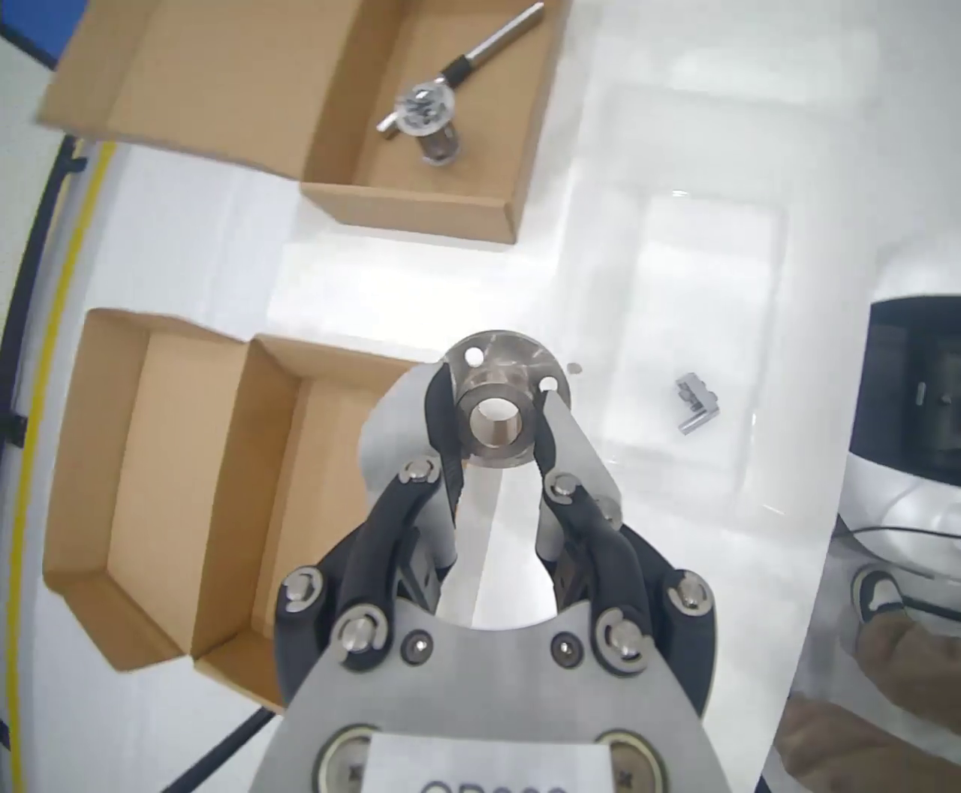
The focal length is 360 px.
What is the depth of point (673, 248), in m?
0.331
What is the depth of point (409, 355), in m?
0.372
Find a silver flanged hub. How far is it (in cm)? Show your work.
Location: (498, 370)
Edge pixels: (499, 330), (523, 463)
Apparent size = sqrt((523 - 499)**2 + (463 - 330)**2) = 135 px
Real size ~ 5.3 cm
Depth = focal length * real size / apparent size = 360 * 5.3 / 135 = 14.1 cm
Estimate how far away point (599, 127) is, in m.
0.349
